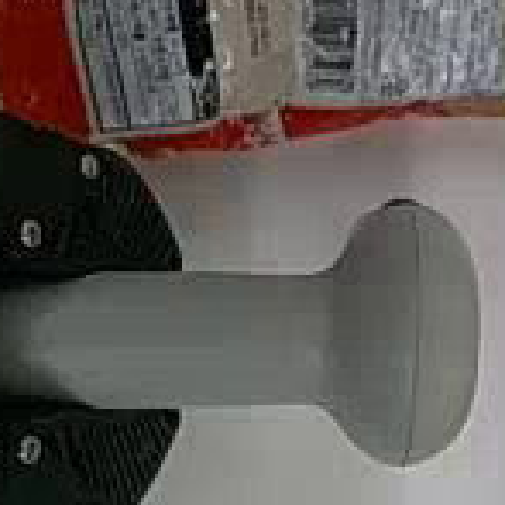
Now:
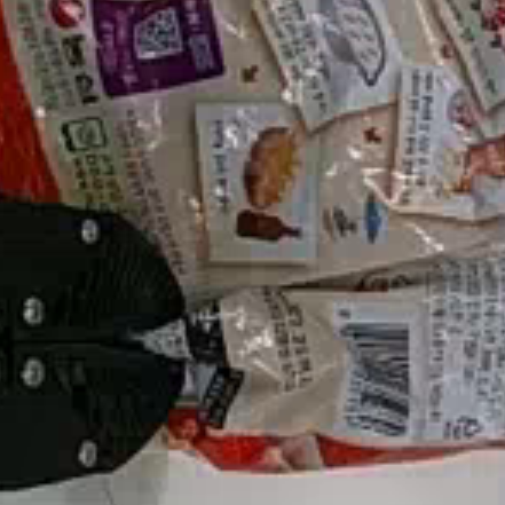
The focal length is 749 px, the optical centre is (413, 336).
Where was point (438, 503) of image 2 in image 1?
out of view
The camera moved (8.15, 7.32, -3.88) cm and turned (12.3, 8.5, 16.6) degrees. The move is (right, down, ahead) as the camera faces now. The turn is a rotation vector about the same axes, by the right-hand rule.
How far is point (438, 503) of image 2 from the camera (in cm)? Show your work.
Same point in image 1: out of view, so can't triangulate
Depth by eye ≈ 43.5 cm
